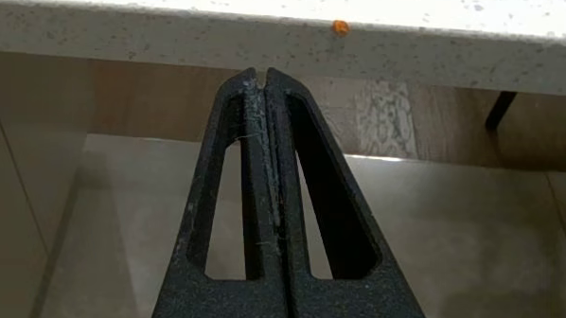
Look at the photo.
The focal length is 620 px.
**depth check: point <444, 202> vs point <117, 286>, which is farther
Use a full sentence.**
Given point <444, 202> and point <117, 286>, the farther one from the lens is point <444, 202>.

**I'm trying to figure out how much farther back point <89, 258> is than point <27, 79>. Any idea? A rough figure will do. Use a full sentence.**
The depth gap between point <27, 79> and the farther point <89, 258> is 32 centimetres.

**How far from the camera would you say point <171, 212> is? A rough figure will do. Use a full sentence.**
Relative to the camera, point <171, 212> sits at a depth of 124 centimetres.

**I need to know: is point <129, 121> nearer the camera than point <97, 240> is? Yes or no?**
no

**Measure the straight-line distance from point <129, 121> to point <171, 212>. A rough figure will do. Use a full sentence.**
Point <129, 121> and point <171, 212> are 28 centimetres apart.

